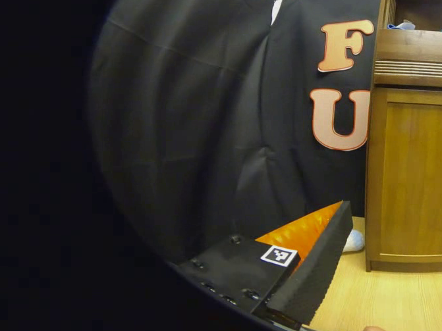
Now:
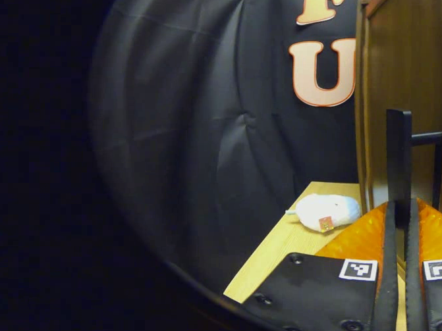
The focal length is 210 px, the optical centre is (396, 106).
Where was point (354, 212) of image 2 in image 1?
[359, 242]
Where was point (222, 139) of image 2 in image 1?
[243, 167]
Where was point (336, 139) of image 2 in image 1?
[348, 177]
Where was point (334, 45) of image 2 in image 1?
[351, 95]
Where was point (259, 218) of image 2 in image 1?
hidden
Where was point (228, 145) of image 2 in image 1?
[248, 173]
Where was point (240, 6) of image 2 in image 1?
[264, 43]
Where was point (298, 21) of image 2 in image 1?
[319, 67]
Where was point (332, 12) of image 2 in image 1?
[350, 61]
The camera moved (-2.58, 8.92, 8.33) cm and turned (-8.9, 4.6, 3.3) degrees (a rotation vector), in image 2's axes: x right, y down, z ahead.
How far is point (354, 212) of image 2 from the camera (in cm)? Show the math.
In image 1: (359, 242)
Lens distortion: too large to triangulate
Estimated depth ≈ 49.6 cm
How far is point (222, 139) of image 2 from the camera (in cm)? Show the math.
In image 1: (243, 167)
Lens distortion: too large to triangulate
Estimated depth ≈ 59.5 cm
